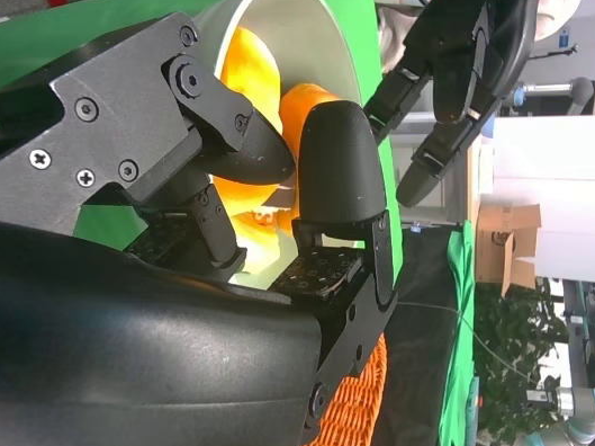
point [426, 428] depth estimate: 91.1cm.
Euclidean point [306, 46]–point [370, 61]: 41.0cm.
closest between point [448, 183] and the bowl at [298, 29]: The bowl at [298, 29].
